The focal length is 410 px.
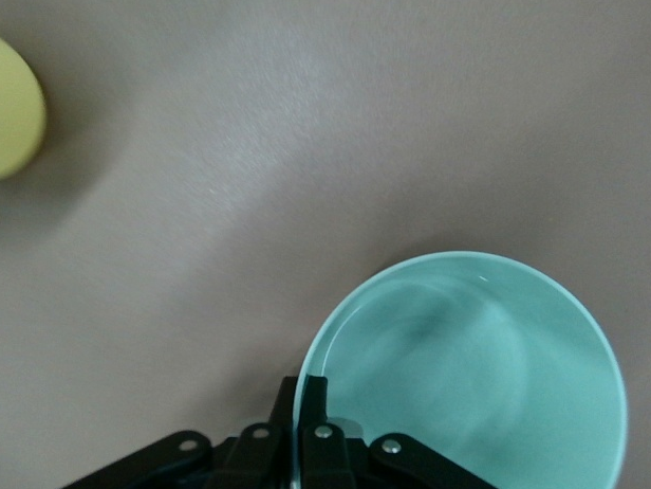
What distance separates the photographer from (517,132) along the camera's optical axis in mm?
163

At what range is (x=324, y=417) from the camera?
5.15 inches

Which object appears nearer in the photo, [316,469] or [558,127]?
[316,469]

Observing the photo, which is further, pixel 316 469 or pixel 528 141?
pixel 528 141

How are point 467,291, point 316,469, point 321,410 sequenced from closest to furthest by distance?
point 316,469 → point 321,410 → point 467,291

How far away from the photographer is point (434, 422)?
0.19 meters

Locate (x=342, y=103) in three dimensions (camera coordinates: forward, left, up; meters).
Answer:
(0.160, -0.007, 0.055)

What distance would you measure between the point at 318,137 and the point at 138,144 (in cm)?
7.1

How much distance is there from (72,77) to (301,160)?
93mm

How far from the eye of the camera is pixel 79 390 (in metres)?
0.17

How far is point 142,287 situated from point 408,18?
0.492 feet

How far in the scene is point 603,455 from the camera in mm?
144

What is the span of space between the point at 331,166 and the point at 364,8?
0.199 ft

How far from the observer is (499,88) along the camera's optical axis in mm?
161

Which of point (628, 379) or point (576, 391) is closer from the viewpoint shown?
point (576, 391)

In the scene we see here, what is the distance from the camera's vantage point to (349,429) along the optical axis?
179mm

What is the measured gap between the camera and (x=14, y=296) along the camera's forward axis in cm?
16.8

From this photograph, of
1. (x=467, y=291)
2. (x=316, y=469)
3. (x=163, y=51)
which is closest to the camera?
(x=316, y=469)

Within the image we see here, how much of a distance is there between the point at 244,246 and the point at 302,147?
46 millimetres

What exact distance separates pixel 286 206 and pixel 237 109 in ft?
0.14

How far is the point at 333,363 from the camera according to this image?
181 mm

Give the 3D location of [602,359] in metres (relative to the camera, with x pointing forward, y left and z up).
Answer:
(0.148, -0.102, -0.042)

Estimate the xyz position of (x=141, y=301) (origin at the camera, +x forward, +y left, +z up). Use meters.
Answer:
(0.169, 0.076, -0.023)
